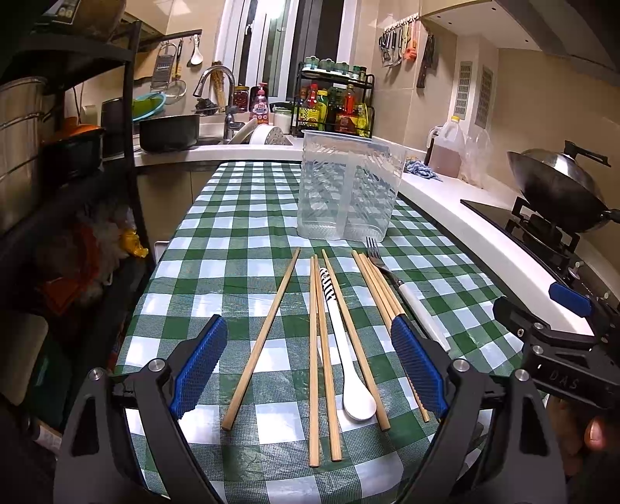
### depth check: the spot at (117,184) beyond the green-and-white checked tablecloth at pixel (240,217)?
yes

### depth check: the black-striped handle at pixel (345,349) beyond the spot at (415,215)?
no

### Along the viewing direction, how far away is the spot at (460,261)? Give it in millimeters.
345 mm

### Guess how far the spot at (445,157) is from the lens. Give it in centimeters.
75.2 cm

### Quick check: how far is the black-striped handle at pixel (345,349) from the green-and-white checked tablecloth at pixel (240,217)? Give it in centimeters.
28.1 cm

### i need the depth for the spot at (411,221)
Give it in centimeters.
45.8 cm

